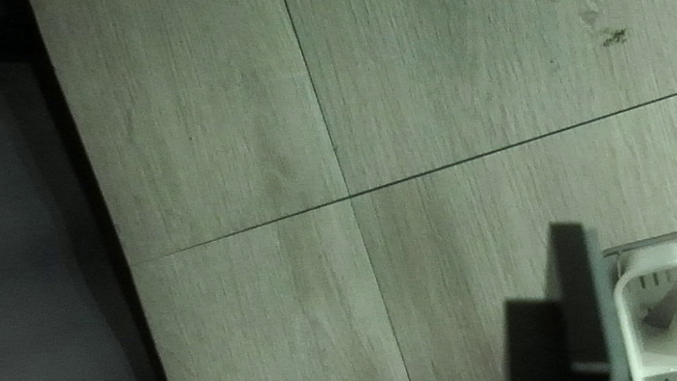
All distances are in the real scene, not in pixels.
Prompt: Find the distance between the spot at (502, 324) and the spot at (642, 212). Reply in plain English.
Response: The direct distance between the spot at (502, 324) and the spot at (642, 212) works out to 10.7 centimetres.

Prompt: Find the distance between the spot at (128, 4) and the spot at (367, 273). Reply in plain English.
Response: The direct distance between the spot at (128, 4) and the spot at (367, 273) works out to 22.0 centimetres.

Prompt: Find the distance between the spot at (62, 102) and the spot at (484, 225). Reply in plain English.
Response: The direct distance between the spot at (62, 102) and the spot at (484, 225) works out to 28.2 centimetres.

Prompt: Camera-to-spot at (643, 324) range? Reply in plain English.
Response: The depth of the spot at (643, 324) is 45.0 centimetres.

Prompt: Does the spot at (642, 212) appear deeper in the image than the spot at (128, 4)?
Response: nope

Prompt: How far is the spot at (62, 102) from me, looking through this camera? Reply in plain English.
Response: In this image, the depth of the spot at (62, 102) is roughly 61.3 centimetres.

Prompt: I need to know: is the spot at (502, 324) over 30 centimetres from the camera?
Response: yep

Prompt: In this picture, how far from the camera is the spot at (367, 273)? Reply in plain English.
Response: The spot at (367, 273) lies at roughly 55.2 centimetres from the camera.

